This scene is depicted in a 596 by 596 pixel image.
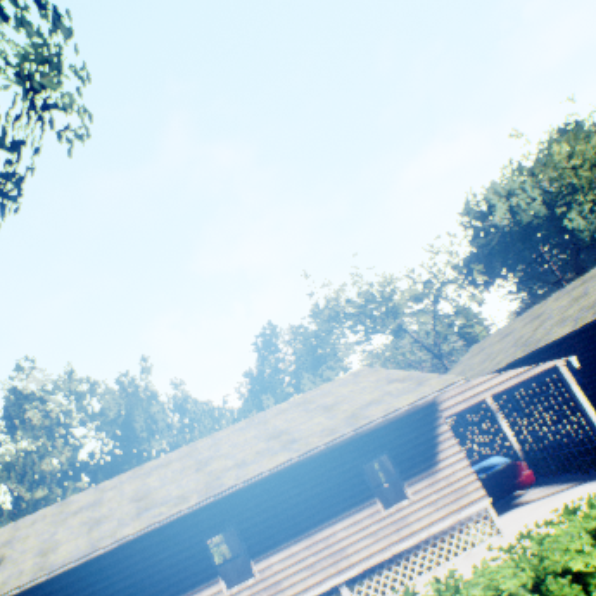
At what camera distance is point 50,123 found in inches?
475

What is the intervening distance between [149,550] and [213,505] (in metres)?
2.12

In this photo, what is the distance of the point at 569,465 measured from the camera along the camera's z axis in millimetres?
22017

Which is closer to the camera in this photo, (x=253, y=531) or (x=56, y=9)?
(x=56, y=9)

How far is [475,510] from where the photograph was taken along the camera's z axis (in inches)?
655

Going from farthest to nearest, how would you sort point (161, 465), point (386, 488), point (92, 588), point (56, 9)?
point (386, 488)
point (161, 465)
point (92, 588)
point (56, 9)

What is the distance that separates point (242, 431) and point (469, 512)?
25.8 feet

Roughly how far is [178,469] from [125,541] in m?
4.42

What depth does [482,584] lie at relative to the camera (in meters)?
5.91

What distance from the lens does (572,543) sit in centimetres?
633

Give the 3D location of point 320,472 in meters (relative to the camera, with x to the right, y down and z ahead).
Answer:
(0.57, 5.22, 16.13)

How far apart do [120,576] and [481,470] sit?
44.6 feet

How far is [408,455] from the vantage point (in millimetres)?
16836

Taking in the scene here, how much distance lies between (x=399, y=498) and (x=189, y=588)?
35.8 feet

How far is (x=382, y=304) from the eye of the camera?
59117 millimetres

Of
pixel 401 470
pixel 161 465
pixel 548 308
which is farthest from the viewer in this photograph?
pixel 548 308

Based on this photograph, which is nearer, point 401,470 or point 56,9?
point 56,9

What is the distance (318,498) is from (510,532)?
5.67 m

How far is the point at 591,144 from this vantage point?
61.7 m

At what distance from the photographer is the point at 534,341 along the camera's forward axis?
25.2 meters

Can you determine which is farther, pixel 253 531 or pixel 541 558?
pixel 253 531

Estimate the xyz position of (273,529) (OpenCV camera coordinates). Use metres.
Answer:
(-0.75, 6.63, 15.27)

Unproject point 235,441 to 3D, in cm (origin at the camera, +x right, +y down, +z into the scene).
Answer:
(-223, 504, 1864)
